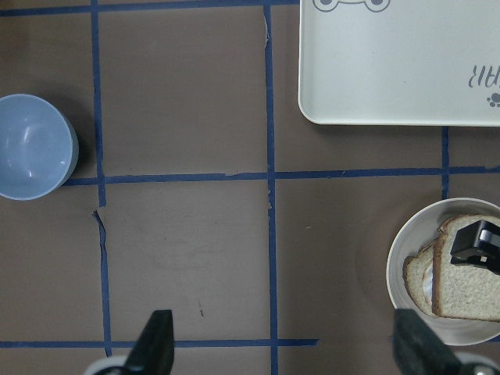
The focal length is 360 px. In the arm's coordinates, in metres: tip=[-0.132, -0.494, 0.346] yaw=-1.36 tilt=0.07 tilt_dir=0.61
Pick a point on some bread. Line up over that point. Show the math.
Bread: pixel (466, 291)
Going straight down, the gripper lands at: (268, 220)
Error right in the picture ≈ 0.250 m
Error up in the picture ≈ -0.087 m
Picture right, in the arm's axes = (cos(yaw), sin(yaw)) = (cos(-1.36), sin(-1.36)) = (0.209, -0.978)
Picture up, in the arm's axes = (-sin(yaw), cos(yaw)) = (0.978, 0.209)
Move = error right * picture right + error up * picture up = 0.250 * (0.209, -0.978) + (-0.087) * (0.978, 0.209) = (-0.033, -0.263) m
New position = tip + move = (-0.132, -0.494) + (-0.033, -0.263) = (-0.165, -0.757) m
Length of the move = sqrt((-0.033)^2 + (-0.263)^2) = 0.265 m
Lined up before the move (within 0.02 m)? 0.265 >= 0.02, so no
